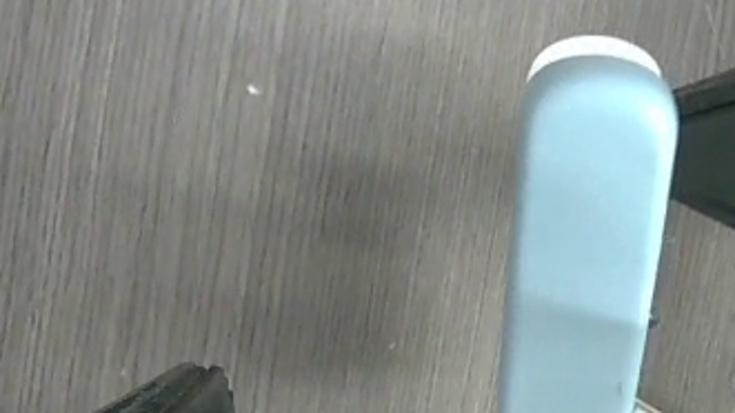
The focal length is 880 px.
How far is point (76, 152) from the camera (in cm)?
24.6
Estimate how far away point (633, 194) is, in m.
0.154
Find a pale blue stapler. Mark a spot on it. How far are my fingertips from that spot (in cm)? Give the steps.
Where the fingertips would meet: at (479, 387), depth ≈ 14.9 cm
Pale blue stapler: at (598, 109), depth ≈ 14.9 cm
Ahead = object depth - fingertip depth = 14.9 - 14.9 = 0.0 cm
Right of the fingertips ≈ 2.0 cm
Down from the fingertips ≈ -4.7 cm
Total distance = √(ahead² + right² + down²) = √(0.0² + 2.0² + (-4.7)²) = 5.1 cm
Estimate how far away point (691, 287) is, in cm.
33.0
